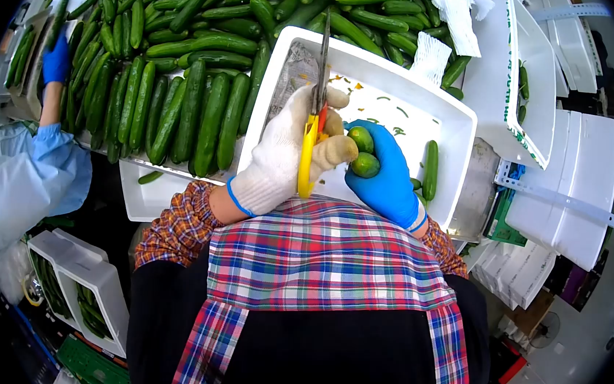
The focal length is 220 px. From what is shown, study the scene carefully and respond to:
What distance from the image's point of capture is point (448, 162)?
1.379 feet

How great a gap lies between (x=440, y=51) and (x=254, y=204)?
1.626 feet

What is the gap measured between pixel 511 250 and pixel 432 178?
115.8 centimetres

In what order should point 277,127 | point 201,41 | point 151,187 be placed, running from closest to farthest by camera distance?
point 277,127, point 201,41, point 151,187

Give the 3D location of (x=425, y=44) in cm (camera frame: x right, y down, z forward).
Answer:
(25.8, -31.9, 35.9)

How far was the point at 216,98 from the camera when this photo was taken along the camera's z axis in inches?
13.04

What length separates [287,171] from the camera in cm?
21.0

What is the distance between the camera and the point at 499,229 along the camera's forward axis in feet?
1.83

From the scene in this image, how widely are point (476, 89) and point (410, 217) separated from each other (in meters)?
0.45

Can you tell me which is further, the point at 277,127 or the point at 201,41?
the point at 201,41

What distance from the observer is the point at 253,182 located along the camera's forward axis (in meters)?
0.22

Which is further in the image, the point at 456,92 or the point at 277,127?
the point at 456,92

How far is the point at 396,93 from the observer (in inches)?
16.77

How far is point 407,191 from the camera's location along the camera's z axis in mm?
278

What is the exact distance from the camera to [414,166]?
473 millimetres

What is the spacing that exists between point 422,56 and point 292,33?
0.963 ft

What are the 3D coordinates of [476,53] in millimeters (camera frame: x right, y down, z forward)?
(405, -329, 342)

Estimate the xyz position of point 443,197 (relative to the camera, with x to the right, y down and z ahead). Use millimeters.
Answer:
(291, 15, 415)

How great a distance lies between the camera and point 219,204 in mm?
244

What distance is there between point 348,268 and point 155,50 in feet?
1.67

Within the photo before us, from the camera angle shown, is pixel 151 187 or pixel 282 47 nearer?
pixel 282 47

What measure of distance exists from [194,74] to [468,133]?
1.756ft

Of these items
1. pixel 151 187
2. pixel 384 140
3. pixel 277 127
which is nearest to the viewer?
pixel 277 127
